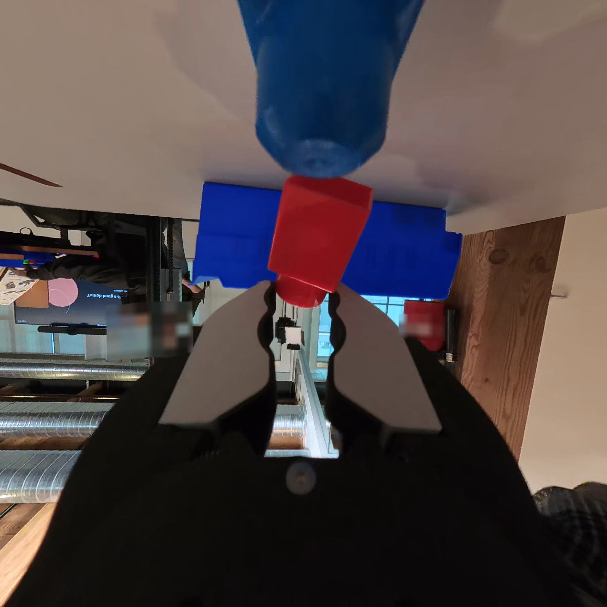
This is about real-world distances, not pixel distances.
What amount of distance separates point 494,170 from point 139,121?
9.40 inches

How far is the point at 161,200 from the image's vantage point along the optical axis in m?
0.343

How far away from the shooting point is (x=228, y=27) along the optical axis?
8.8 centimetres

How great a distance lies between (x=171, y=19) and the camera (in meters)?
0.086

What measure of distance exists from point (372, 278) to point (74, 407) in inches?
172.32

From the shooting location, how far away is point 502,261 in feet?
1.765

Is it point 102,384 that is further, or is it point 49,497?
point 102,384

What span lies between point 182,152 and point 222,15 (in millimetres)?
125

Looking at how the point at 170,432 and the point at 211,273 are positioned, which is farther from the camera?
the point at 211,273

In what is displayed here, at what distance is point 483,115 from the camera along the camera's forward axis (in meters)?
0.125

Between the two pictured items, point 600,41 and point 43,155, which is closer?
point 600,41

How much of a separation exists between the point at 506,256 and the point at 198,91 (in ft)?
2.076

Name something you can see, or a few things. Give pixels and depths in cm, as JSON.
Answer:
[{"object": "red block", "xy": [320, 236], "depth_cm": 9.2}]

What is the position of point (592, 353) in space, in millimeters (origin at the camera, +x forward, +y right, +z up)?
(1504, 1707, -298)

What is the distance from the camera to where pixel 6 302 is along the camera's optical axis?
2050 millimetres

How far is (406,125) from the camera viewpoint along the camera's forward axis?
13.7cm

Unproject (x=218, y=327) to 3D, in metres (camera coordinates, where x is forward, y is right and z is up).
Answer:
(0.093, -0.031, -0.009)

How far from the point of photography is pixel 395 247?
27.6 cm
